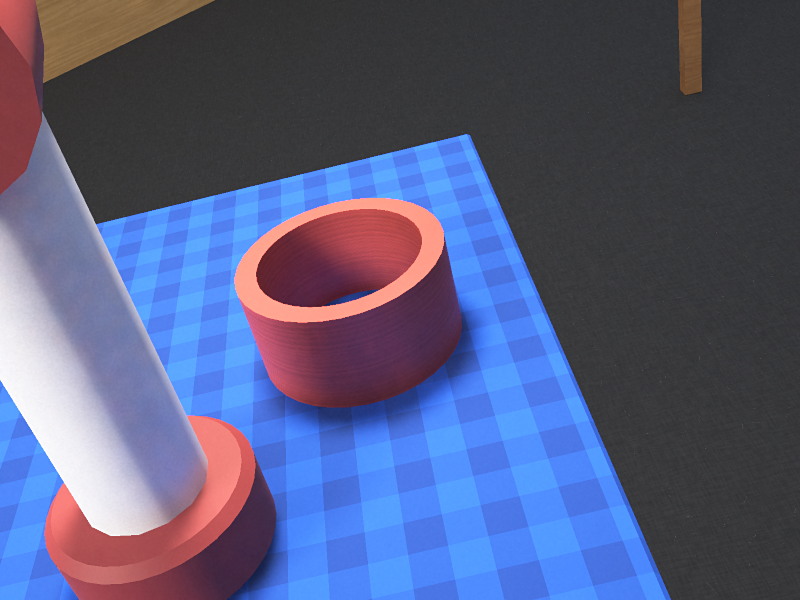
Question: Seen from the camera, which is farther off, the spot at pixel <775, 241> or the spot at pixel <291, 302>?
Answer: the spot at pixel <775, 241>

Question: What is the distance between the camera and the spot at pixel <166, 394>?
Answer: 0.299 m

Question: Given the spot at pixel <790, 162> and the spot at pixel <260, 263>, return the one farther from the camera.
Answer: the spot at pixel <790, 162>

Question: What's the depth of the spot at pixel <455, 312> in this frame?
Answer: 0.405 m

